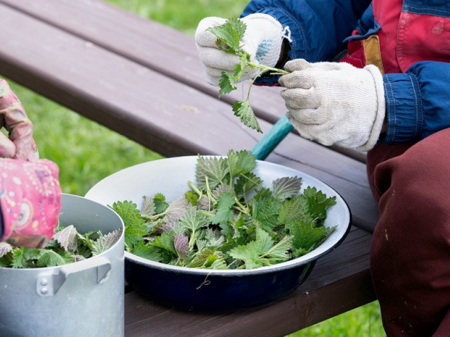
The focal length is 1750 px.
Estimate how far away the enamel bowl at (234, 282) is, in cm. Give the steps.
Edges: (84, 196), (351, 214)
Actual size: about 34.3 cm
Apparent size = sqrt((351 - 84)^2 + (214 - 196)^2) = 268 px
Distance from the camera = focal length * actual size / apparent size = 1750 * 34.3 / 268 = 224.0 cm
